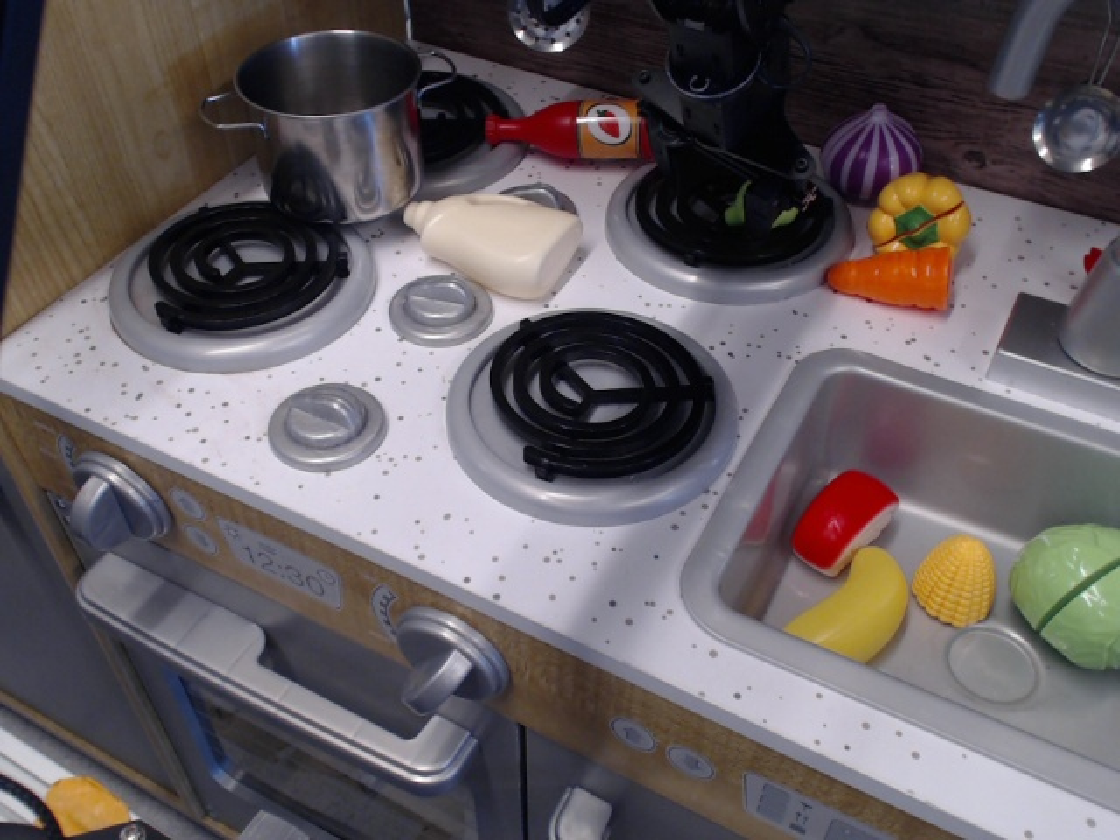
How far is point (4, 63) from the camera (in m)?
0.16
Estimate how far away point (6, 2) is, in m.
0.15
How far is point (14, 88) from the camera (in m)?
0.16
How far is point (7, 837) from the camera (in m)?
0.26
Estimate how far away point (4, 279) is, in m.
0.17
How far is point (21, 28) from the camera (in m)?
0.16
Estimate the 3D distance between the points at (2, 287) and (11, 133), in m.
0.02
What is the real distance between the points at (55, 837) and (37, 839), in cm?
0.4
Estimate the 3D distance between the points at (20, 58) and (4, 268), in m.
0.03
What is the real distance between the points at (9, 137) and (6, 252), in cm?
1.8
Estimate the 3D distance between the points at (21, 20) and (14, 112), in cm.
1.4
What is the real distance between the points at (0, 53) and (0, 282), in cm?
3.5
